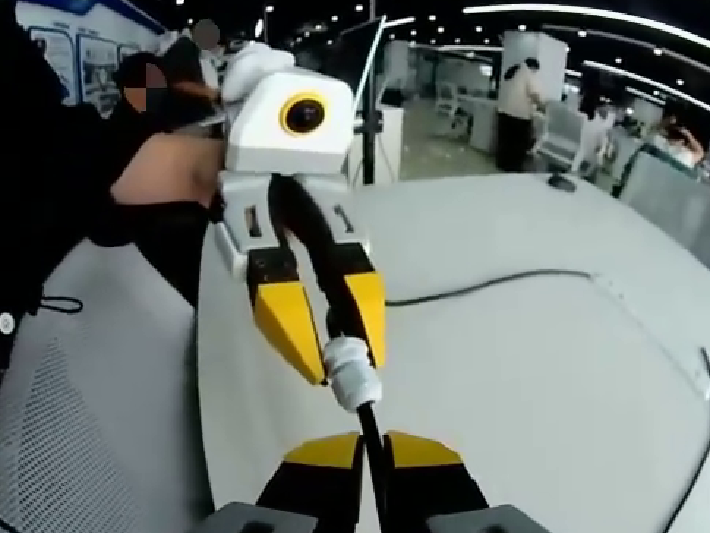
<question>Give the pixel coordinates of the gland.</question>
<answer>(352,365)</answer>
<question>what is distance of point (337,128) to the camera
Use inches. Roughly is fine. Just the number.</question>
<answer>7</answer>
